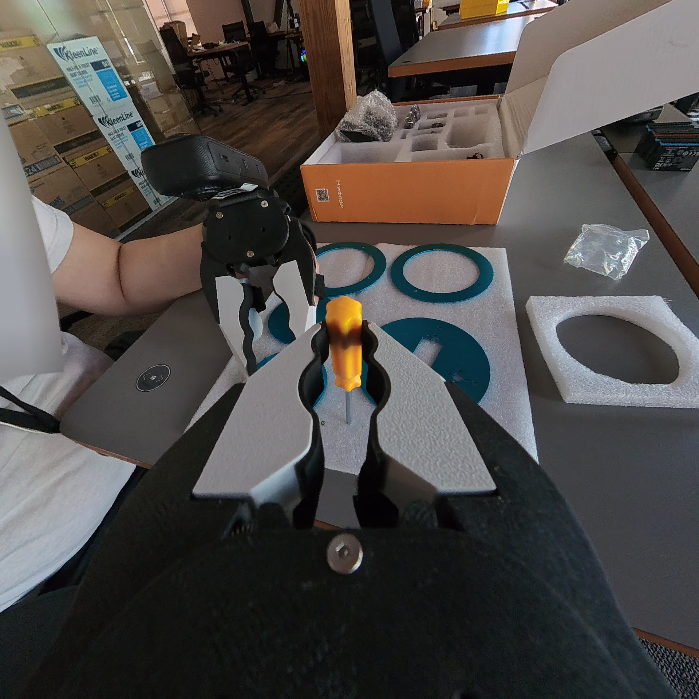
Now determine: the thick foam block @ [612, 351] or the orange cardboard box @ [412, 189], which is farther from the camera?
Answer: the orange cardboard box
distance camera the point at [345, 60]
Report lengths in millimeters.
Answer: 2128 millimeters
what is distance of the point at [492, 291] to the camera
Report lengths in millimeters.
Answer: 328 millimeters
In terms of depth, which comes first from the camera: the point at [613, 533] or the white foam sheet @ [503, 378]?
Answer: the point at [613, 533]
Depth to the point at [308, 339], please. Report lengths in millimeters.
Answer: 117 millimeters
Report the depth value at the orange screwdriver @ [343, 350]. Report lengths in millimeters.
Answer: 141 millimeters
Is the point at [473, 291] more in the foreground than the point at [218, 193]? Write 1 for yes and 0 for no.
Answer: 0
